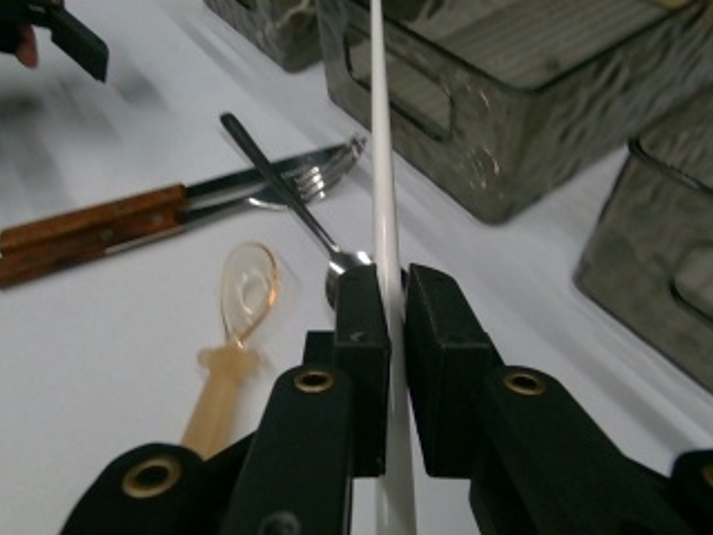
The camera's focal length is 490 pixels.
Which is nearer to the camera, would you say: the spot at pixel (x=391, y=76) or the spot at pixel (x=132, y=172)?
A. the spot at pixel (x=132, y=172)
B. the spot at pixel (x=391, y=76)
B
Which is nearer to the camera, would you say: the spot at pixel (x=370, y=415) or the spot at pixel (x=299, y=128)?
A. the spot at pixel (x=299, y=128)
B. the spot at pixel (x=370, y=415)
B
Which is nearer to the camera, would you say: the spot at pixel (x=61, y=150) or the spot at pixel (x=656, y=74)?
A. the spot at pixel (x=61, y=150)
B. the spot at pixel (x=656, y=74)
B
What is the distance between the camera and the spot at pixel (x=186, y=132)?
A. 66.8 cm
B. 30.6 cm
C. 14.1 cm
B
